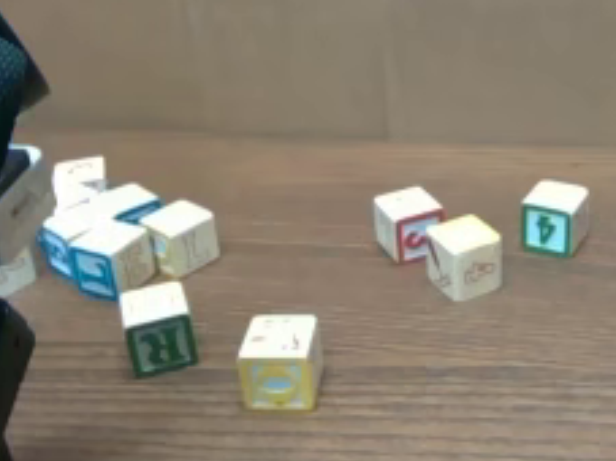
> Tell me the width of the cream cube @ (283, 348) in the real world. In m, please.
It measures about 0.04m.
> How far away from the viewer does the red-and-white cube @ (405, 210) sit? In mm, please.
Depth: 482mm.
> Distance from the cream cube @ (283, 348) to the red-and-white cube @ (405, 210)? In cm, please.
It's about 13cm.
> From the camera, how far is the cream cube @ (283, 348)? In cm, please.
Approximately 37cm.
